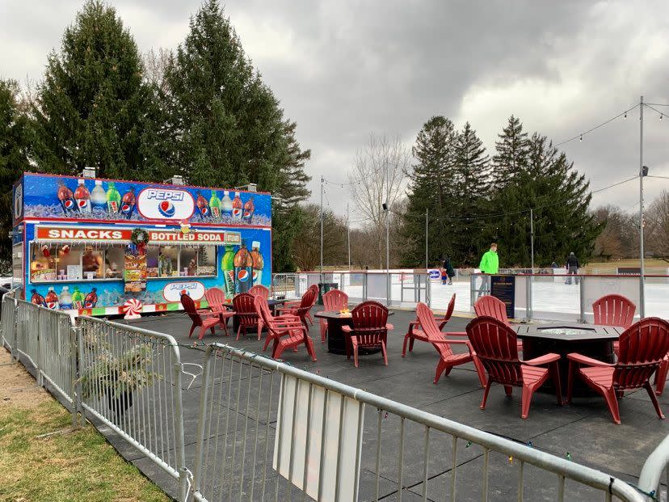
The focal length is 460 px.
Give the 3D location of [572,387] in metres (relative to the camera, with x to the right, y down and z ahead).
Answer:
(2.92, 1.68, 5.62)

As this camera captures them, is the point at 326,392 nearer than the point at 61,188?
Yes

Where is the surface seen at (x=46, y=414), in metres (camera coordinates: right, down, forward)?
(-3.51, 1.99, 5.58)

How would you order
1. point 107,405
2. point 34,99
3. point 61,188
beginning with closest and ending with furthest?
point 107,405, point 61,188, point 34,99

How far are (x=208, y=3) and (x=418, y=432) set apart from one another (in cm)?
3890

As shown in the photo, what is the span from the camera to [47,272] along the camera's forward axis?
14.3 meters

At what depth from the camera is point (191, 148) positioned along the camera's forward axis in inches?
1261

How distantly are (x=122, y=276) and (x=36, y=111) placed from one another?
19761 mm

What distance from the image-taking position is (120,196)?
51.8ft

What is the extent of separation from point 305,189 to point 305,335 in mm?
45696

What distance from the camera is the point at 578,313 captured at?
11695 millimetres

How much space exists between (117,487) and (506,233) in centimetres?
5487

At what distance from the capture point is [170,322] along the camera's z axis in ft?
48.1

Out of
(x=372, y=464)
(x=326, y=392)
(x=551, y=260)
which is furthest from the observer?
(x=551, y=260)

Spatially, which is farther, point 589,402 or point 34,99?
point 34,99

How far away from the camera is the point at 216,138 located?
3269cm

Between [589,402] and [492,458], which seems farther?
[589,402]

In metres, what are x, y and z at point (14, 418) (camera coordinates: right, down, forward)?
(-3.79, 1.98, 5.43)

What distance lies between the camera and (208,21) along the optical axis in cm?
3516

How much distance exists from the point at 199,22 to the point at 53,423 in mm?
36490

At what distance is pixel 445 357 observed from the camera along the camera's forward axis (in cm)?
651

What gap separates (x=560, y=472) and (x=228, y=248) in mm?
17875

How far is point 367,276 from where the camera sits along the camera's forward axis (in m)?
17.7
